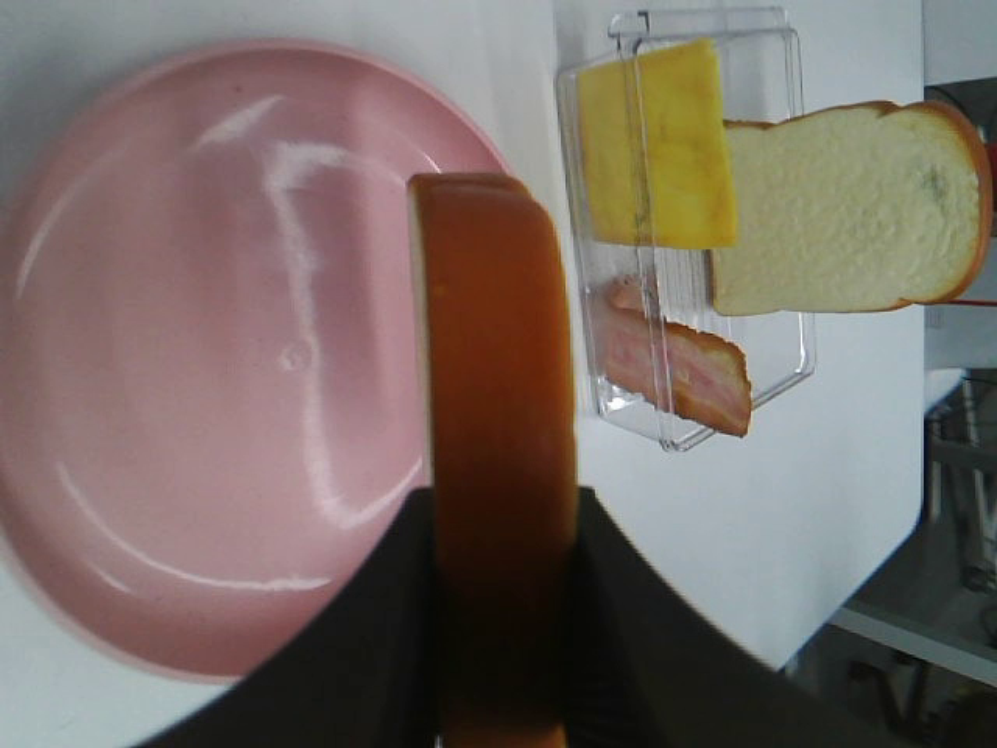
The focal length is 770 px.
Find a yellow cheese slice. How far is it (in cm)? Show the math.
Location: (676, 78)
Endpoints: (643, 56), (666, 244)
Apparent size = √((666 - 643)² + (244 - 56)²) = 189 px
True size ≈ 7.7 cm
Distance = focal length × true size / apparent size = 770 × 7.7 / 189 = 31.4 cm
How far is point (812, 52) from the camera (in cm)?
50.5
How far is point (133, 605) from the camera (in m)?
0.240
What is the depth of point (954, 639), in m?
1.854
